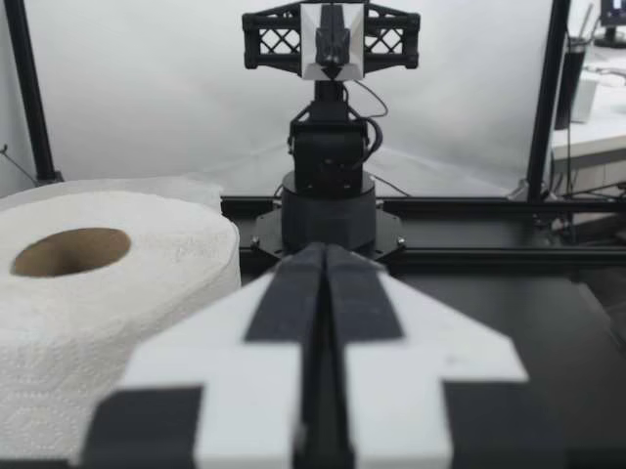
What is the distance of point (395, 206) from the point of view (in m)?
0.836

